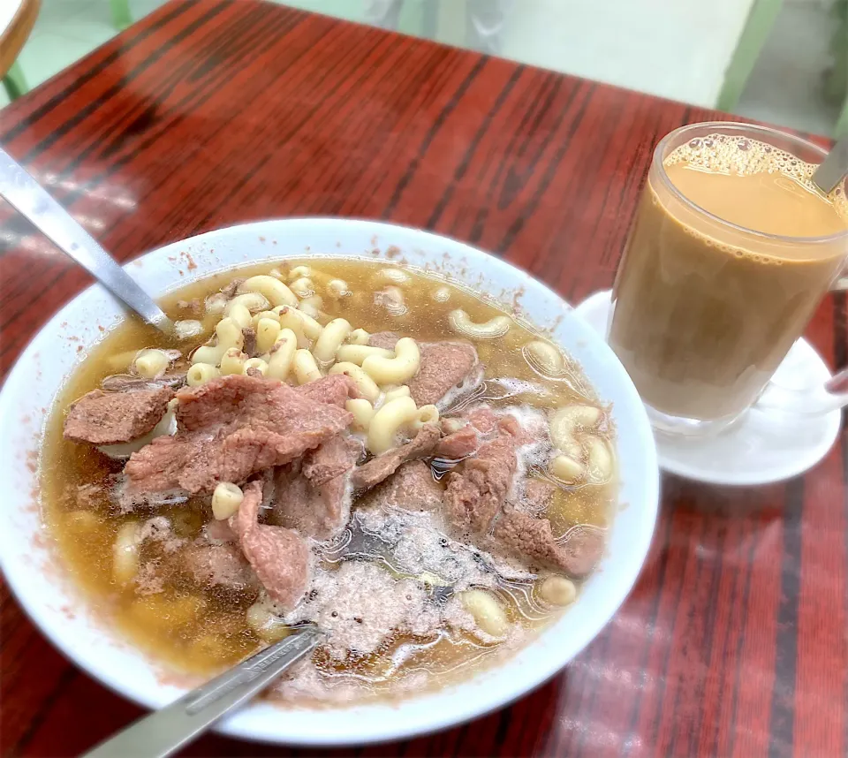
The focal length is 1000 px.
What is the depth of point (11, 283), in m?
0.414
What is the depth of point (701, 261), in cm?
34.4
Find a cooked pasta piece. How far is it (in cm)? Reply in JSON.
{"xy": [126, 552], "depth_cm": 31.1}
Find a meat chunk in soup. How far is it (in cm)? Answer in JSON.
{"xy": [238, 433], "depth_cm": 31.1}
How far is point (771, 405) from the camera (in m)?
0.399
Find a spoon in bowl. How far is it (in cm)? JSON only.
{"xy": [206, 702], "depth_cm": 26.0}
